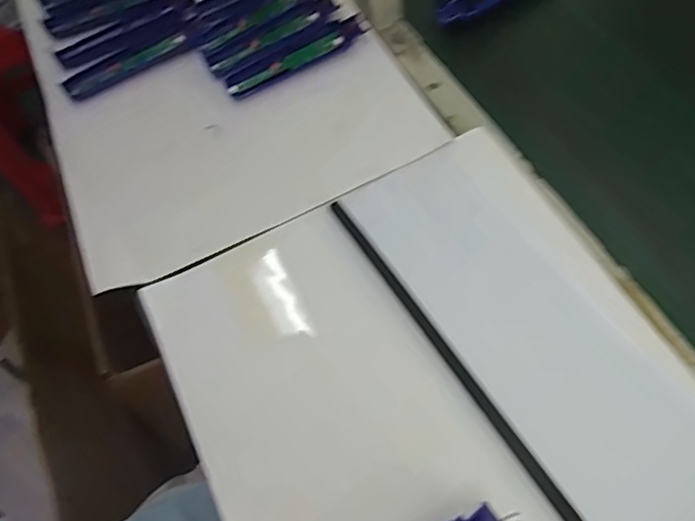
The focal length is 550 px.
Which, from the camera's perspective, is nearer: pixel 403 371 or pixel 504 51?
pixel 403 371

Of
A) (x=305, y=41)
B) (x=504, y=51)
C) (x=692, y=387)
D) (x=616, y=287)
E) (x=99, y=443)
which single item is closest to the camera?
(x=692, y=387)

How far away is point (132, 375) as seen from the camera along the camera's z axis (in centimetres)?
82.7

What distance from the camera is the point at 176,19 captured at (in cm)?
65.5

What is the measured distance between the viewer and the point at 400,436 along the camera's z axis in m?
0.513

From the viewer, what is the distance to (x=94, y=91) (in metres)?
0.636

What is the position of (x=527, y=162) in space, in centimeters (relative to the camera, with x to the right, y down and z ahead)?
(18.4, -10.0, 53.5)

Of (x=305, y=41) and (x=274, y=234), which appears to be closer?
(x=274, y=234)

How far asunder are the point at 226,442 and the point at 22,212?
0.715 meters

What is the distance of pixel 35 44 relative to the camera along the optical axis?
652 mm

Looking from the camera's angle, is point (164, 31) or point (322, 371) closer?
point (322, 371)

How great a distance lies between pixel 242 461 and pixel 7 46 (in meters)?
1.114

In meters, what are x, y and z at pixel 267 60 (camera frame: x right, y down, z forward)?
(-0.090, -0.230, 0.619)

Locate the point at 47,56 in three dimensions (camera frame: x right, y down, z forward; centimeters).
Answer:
(-34.4, -23.8, 64.7)

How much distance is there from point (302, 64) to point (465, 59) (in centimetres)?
24.6

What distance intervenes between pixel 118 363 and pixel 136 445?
12.1 centimetres

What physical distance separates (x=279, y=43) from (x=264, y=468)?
0.450m

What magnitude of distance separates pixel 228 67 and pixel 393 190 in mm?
252

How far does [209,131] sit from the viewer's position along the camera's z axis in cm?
59.9

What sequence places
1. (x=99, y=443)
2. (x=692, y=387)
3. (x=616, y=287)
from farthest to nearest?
(x=99, y=443) → (x=616, y=287) → (x=692, y=387)

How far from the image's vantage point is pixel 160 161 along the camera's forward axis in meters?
0.590

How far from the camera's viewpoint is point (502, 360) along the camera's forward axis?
51.6 centimetres

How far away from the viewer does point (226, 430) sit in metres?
0.495
